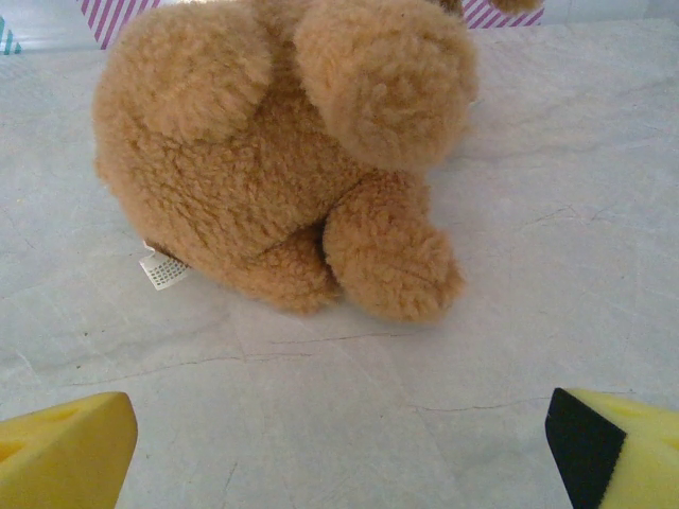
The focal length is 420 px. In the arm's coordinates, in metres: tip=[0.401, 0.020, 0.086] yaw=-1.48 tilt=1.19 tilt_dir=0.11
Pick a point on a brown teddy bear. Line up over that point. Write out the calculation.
Brown teddy bear: at (286, 159)
Spot straight below the gripper: (355, 492)
Offset right in the picture ≈ -0.018 m
Offset up in the picture ≈ 0.091 m
Picture right, in the arm's axes = (cos(yaw), sin(yaw)) = (cos(-1.48), sin(-1.48)) = (0.091, -0.996)
Picture up, in the arm's axes = (-sin(yaw), cos(yaw)) = (0.996, 0.091)
Move = offset right × picture right + offset up × picture up = -0.018 × (0.091, -0.996) + 0.091 × (0.996, 0.091) = (0.089, 0.026) m
Goal = tip + move = (0.401, 0.020) + (0.089, 0.026) = (0.490, 0.046) m
Length of the move = √(0.089² + 0.026²) = 0.093 m
Lined up before moving (within 0.02 m)? 0.093 ≥ 0.02, so no
